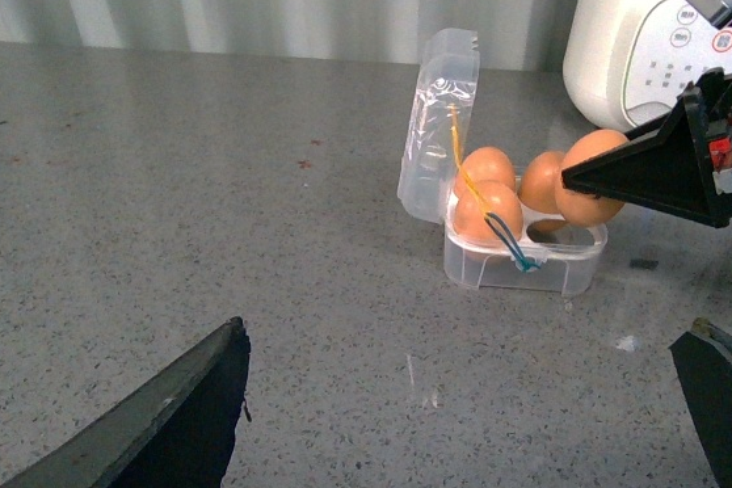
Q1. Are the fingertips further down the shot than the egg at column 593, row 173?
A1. yes

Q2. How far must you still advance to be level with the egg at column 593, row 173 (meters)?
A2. 0.182 m

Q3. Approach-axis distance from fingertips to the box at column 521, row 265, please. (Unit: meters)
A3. 0.177 m

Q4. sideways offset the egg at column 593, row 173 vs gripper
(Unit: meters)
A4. right by 0.088 m

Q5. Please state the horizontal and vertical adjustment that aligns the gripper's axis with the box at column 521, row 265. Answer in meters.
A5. right by 0.054 m / down by 0.104 m

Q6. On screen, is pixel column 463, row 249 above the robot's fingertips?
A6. yes

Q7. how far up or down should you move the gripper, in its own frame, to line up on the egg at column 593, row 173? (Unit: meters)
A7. down by 0.047 m

